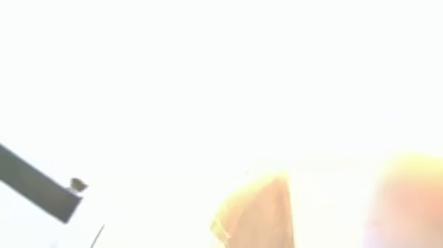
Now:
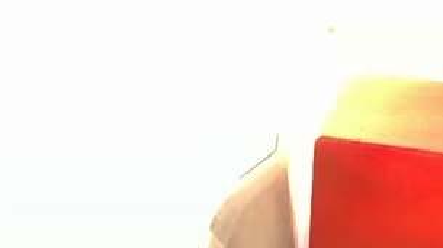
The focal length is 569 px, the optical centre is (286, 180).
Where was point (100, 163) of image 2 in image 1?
[328, 131]
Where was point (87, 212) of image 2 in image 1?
[300, 176]
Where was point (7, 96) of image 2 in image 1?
[254, 70]
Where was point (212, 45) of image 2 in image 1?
out of view
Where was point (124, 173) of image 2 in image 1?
[348, 140]
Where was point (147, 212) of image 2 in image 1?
[360, 175]
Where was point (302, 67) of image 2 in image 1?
out of view
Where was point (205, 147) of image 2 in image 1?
[433, 117]
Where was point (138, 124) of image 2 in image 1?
[376, 97]
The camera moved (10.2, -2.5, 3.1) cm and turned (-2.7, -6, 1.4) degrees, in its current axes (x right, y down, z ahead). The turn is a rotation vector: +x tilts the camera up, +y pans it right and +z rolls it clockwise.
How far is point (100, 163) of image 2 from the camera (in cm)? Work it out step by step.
In image 1: (328, 131)
Lens distortion: small
Corrected for the turn = (328, 131) rotated by (2.7, 6, -1.4) degrees = (387, 101)
Parallax in x = 387 − 100 = 287 px
Pixels from centre = 387 − 286 = 101 px
Depth = (focal length × move right − pixels from centre × move ahead) / parallax = (569 × 10.2 − 101 × 3.1) / 287 = (5803.8 − 313.1) / 287 = 5490.7 / 287 = 19.1 cm
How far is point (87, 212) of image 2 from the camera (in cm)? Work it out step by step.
In image 1: (300, 176)
Lens distortion: small
Corrected for the turn = (300, 176) rotated by (2.7, 6, -1.4) degrees = (360, 148)
Parallax in x = 360 − 87 = 273 px
Pixels from centre = 360 − 286 = 74 px
Depth = (focal length × move right − pixels from centre × move ahead) / parallax = (569 × 10.2 − 74 × 3.1) / 273 = (5803.8 − 229.4) / 273 = 5574.4 / 273 = 20.4 cm
